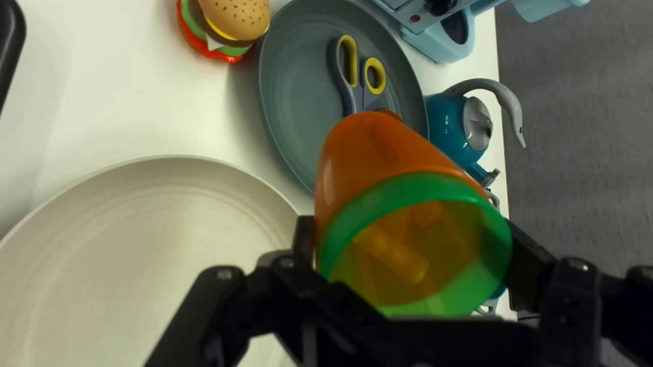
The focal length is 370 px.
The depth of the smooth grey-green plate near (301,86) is 388 mm.
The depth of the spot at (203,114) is 322 mm.
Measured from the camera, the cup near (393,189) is 132 mm away.
